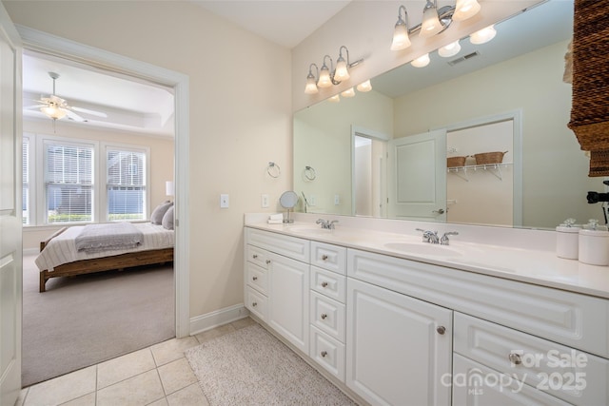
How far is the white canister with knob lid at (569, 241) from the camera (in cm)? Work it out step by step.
Edge pixels: (569, 218), (566, 259)
Real size ≈ 16.7 cm
Apparent size = √((569 − 566)² + (259 − 218)²) = 41 px
Focal length ≈ 240 px
Depth = focal length × real size ÷ apparent size = 240 × 16.7 ÷ 41 = 97.8 cm
